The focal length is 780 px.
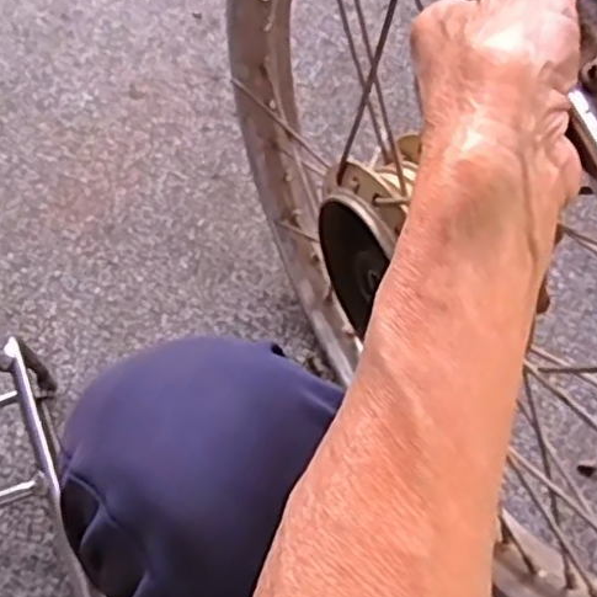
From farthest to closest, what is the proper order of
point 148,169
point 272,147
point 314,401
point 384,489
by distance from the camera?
point 148,169
point 272,147
point 314,401
point 384,489

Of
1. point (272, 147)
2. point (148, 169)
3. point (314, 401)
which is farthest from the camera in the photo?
point (148, 169)

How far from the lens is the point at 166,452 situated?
0.233 meters

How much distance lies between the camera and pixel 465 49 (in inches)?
9.47

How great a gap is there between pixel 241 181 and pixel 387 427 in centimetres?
57.6

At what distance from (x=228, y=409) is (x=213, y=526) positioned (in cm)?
3.4

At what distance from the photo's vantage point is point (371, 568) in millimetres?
206

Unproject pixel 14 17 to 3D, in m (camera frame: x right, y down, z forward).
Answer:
(-0.303, -0.299, 0.800)

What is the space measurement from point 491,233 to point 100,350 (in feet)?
1.739

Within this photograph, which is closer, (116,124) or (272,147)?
(272,147)

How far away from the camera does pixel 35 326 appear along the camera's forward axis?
69.8 centimetres

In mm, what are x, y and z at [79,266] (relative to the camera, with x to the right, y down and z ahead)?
(-206, -30, 721)

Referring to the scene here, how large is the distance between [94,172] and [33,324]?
16.2cm

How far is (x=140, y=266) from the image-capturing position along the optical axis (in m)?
0.729

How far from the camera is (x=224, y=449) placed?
0.233m

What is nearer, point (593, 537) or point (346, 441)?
point (346, 441)

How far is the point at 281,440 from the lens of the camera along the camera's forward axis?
23.9cm

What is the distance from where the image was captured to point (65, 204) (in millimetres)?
739

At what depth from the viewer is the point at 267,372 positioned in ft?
0.832

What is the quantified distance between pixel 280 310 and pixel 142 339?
0.425ft

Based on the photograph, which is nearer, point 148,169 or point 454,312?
point 454,312

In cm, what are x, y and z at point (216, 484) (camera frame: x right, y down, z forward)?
(-2.4, 5.4, 23.0)
